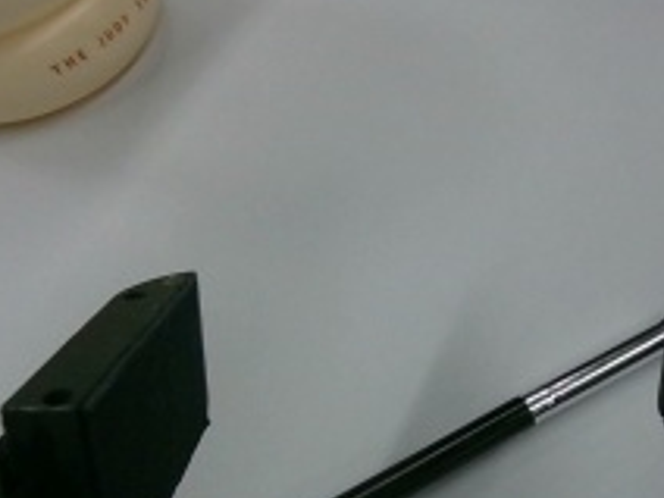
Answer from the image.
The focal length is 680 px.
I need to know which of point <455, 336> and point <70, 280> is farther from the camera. point <70, 280>
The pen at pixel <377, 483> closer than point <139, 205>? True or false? true
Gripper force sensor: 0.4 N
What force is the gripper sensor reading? 0.4 N
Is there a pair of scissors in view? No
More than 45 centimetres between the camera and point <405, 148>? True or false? false
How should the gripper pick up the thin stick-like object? Pinch it gently across its narrow width
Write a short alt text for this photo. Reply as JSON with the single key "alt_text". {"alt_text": "A slim black and silver rod and part of a round cream object on a pale surface, with a dark gripper finger at the left"}
